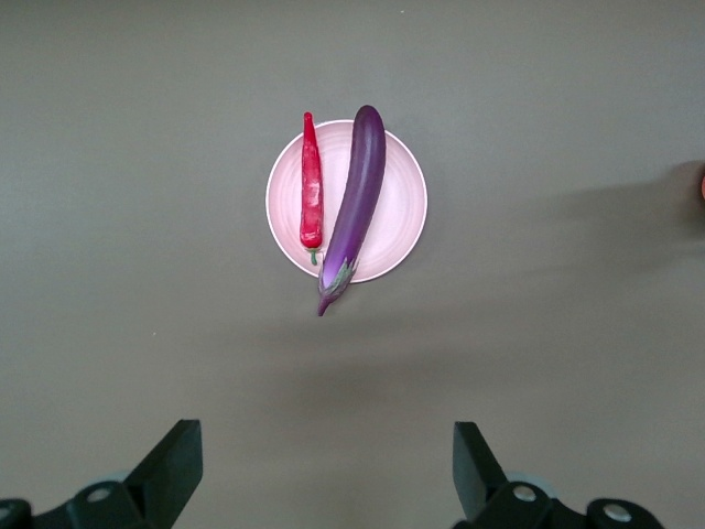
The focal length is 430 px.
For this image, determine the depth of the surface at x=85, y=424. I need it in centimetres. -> The camera is 58.7 cm from the surface at x=85, y=424.
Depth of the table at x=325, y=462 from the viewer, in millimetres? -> 584 mm.
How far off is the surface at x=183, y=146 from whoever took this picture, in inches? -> The surface at x=183, y=146 sits about 21.3 in away.
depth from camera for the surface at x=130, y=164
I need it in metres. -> Looks like 0.546 m.
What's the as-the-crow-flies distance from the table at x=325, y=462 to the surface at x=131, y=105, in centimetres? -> The distance is about 53.4 cm.
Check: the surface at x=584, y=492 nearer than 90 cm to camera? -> Yes.
